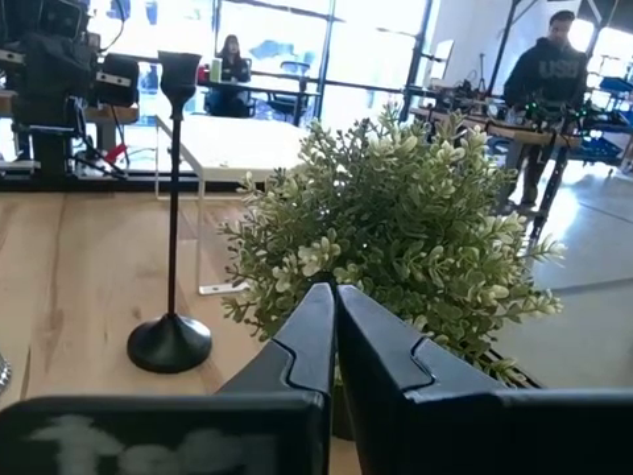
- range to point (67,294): 405 mm
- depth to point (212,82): 3666 mm
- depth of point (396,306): 205 mm
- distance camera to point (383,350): 73 mm
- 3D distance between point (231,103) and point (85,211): 3474 mm
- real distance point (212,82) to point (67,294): 3604 mm
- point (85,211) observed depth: 598 mm
